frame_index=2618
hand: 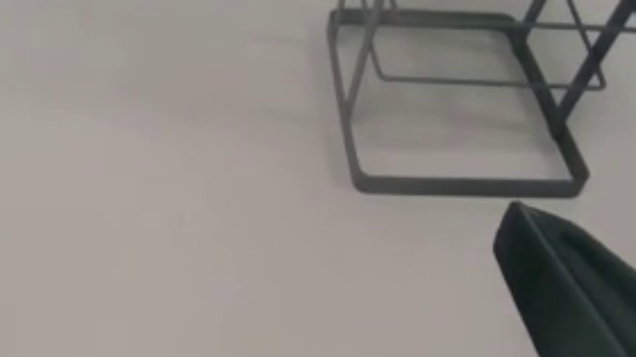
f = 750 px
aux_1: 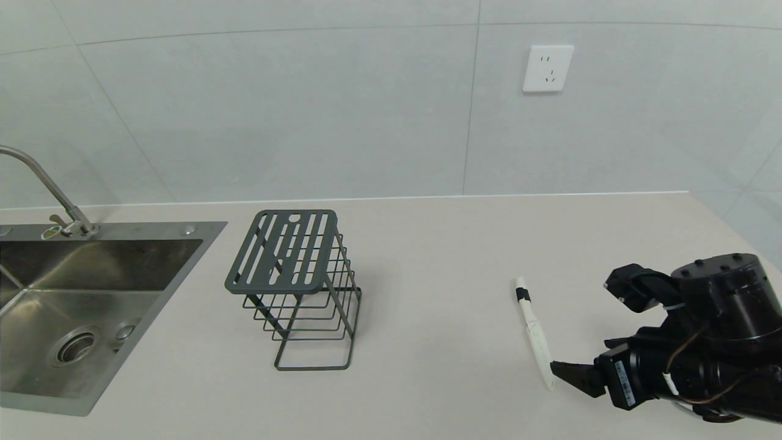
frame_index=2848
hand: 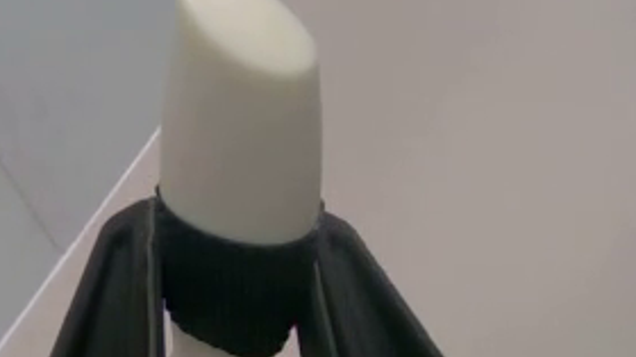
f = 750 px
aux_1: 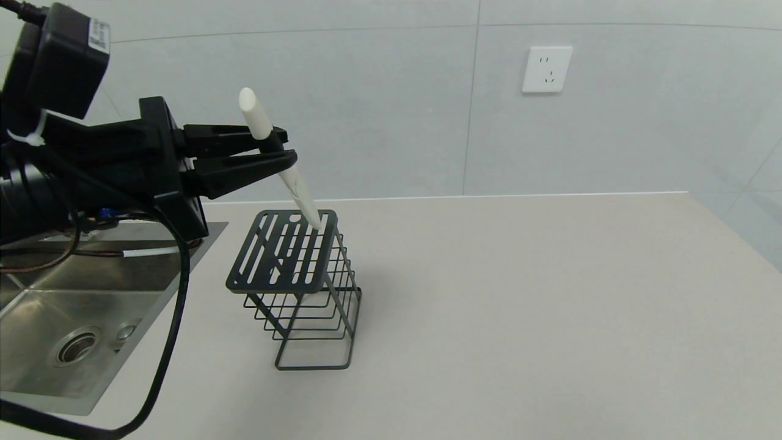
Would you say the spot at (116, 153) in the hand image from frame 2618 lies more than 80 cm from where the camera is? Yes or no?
no

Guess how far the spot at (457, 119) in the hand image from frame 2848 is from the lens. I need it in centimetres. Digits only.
68.6

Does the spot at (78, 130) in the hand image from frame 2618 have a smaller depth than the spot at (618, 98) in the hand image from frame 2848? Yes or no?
yes

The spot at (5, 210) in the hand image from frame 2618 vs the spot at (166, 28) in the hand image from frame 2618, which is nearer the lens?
spot at (5, 210) in the hand image from frame 2618

